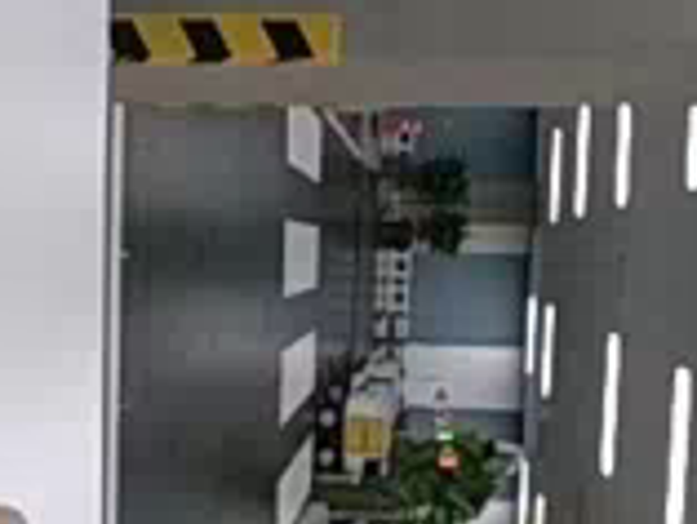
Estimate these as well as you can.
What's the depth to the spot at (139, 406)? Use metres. 3.47 m
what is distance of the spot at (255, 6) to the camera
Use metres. 2.18 m
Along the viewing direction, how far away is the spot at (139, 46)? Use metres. 2.22 m
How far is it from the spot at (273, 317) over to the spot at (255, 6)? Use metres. 4.39 m
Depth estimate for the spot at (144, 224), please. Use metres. 3.50 m
